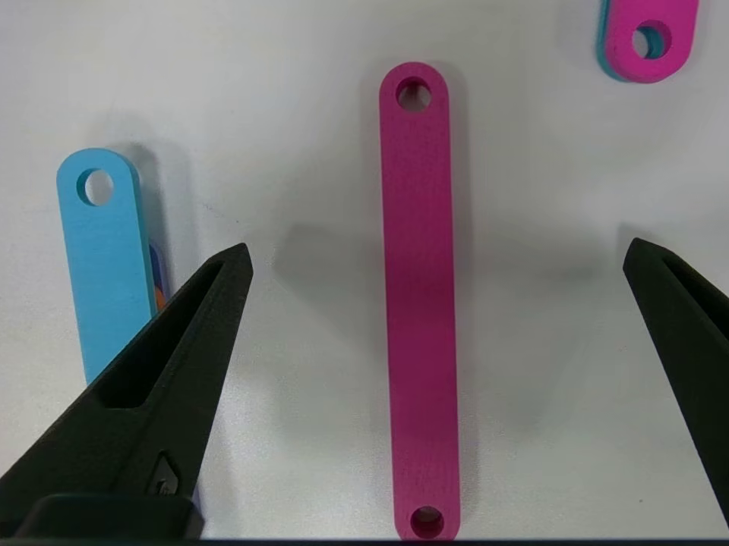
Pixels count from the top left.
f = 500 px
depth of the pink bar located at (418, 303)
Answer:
Estimated at 5.0 in.
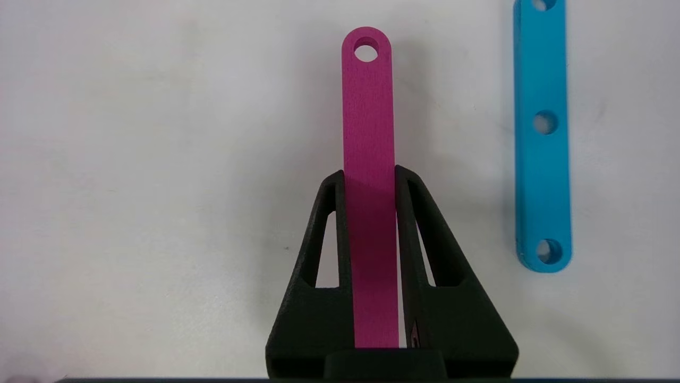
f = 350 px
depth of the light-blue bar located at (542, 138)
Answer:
Estimated at 5.4 in.
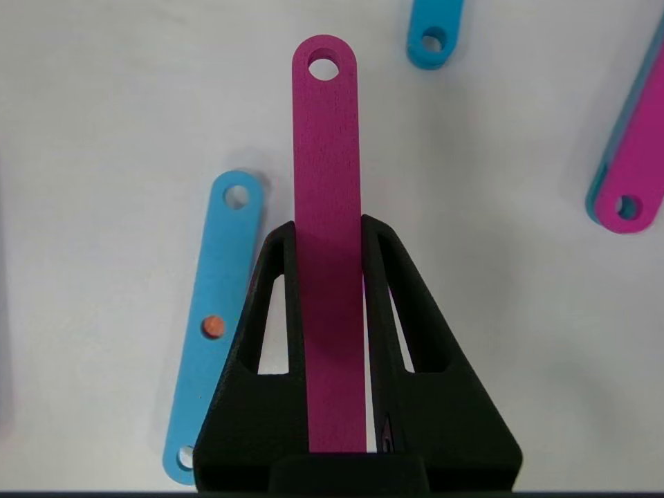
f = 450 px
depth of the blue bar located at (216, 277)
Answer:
Estimated at 6.5 in.
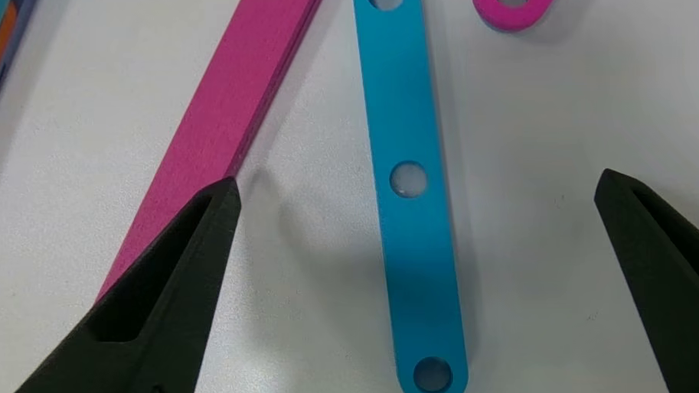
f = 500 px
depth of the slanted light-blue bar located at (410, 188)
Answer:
Estimated at 5.3 in.
